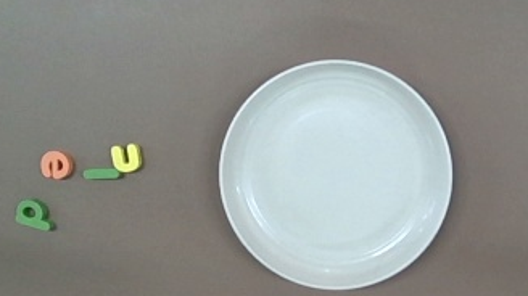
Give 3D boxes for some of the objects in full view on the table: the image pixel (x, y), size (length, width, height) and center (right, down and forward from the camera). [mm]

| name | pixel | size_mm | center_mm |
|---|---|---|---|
| white plate | [334, 174] | [195, 194, 19] | [63, 25, 545] |

